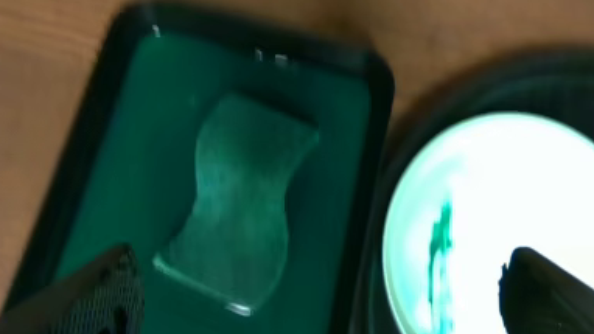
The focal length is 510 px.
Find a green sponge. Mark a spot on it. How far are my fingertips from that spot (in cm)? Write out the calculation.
Where the fingertips would meet: pixel (316, 273), depth ~ 9.5 cm
Green sponge: pixel (238, 204), depth ~ 30.6 cm
Forward = object depth - fingertip depth = 30.6 - 9.5 = 21.1 cm
Right of the fingertips ~ -4.9 cm
Down from the fingertips ~ 3.2 cm
Distance = sqrt(forward**2 + right**2 + down**2) = sqrt(21.1**2 + (-4.9)**2 + 3.2**2) = 21.9 cm
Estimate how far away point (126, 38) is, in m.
0.352
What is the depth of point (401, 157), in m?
0.348
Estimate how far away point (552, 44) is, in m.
0.394
